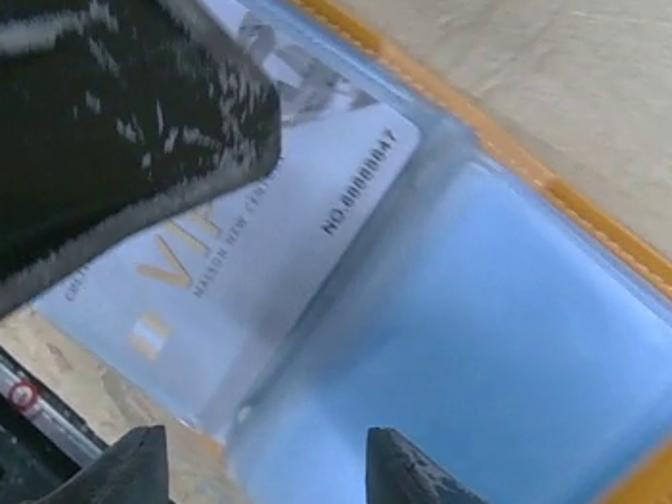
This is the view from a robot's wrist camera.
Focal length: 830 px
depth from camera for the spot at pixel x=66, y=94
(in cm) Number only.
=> 8.6
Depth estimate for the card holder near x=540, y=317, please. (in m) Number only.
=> 0.156
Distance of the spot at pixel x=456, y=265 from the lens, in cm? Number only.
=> 16.1
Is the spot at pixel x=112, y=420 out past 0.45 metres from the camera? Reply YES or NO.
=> NO
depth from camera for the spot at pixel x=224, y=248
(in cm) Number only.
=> 17.7
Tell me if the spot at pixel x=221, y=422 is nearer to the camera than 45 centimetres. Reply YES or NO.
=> YES
